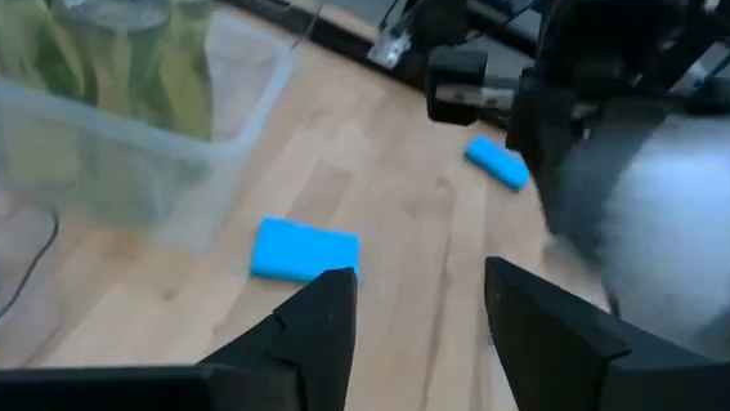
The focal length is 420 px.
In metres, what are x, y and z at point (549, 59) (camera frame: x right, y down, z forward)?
(0.105, -0.083, 0.233)

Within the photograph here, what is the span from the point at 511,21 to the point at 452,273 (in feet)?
2.550

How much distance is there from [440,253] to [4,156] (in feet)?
1.375

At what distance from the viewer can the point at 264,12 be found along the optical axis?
73.0 cm

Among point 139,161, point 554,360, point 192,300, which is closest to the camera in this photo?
point 554,360

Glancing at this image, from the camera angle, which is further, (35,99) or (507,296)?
(35,99)

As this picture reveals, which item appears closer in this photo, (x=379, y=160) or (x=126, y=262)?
(x=126, y=262)

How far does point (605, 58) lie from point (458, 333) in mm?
300

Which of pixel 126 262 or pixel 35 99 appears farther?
pixel 126 262

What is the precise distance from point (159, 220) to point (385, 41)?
0.564 metres

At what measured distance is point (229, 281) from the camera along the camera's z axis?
38.7 centimetres

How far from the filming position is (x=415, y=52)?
752 millimetres

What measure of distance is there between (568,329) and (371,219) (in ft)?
1.418

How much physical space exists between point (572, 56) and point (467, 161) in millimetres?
422

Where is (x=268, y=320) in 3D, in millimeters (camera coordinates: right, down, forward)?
(-17, 20, 74)

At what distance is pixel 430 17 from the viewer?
2.245 ft

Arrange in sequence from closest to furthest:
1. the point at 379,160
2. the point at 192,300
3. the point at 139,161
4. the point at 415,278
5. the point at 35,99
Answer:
the point at 35,99, the point at 139,161, the point at 192,300, the point at 415,278, the point at 379,160

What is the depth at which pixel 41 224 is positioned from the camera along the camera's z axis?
0.366 meters

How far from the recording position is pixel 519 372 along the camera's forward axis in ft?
0.280

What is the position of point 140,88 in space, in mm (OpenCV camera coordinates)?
(-159, -83, 298)

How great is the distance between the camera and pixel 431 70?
246mm

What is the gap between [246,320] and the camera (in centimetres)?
36.7

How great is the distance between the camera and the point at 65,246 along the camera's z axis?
14.13 inches
